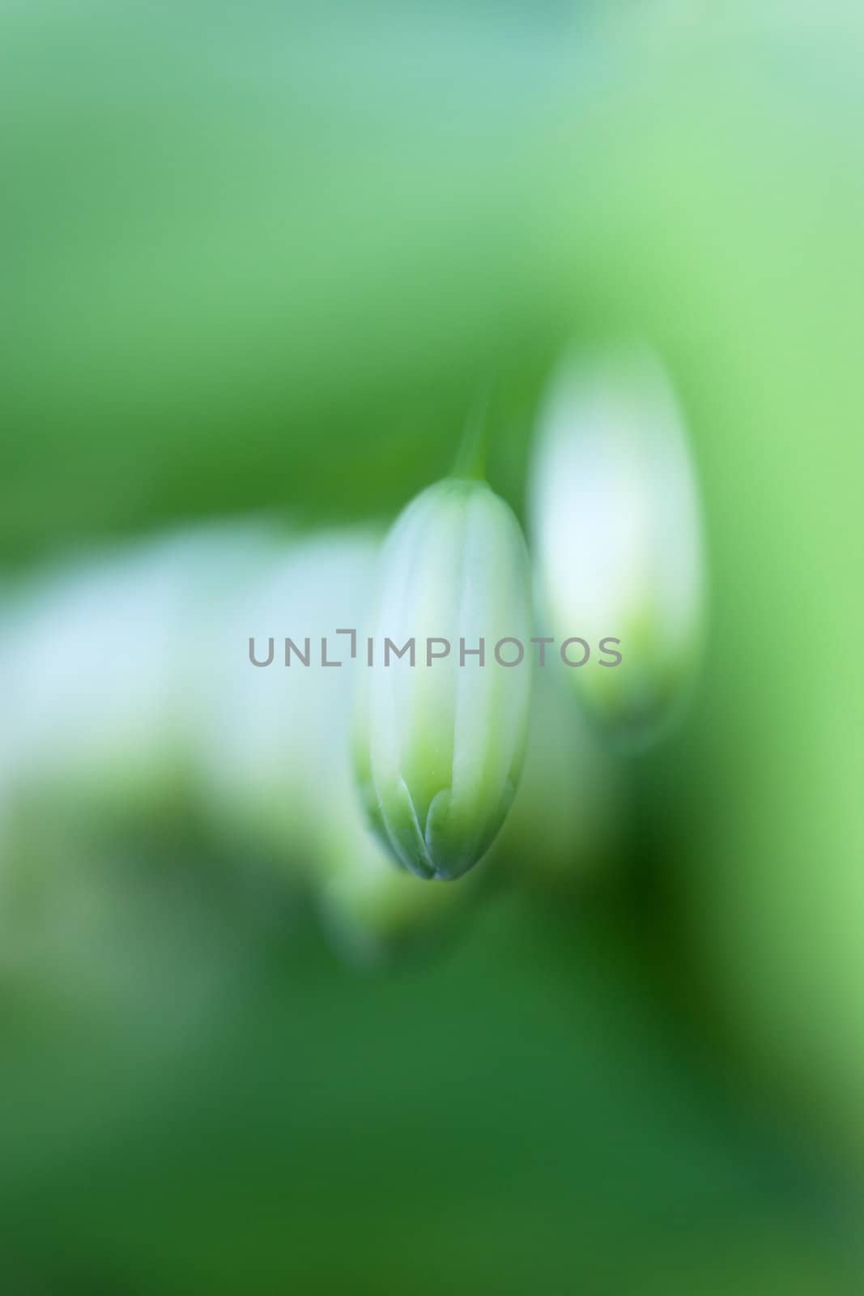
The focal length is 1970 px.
The span of the blurred white shape at <619, 535> from edge to edge is 7 millimetres.
The camera sees the thin green stem at a depth of 92 millimetres.
Width-wise, the flower bud at <449, 680> comes in at 7 millimetres.
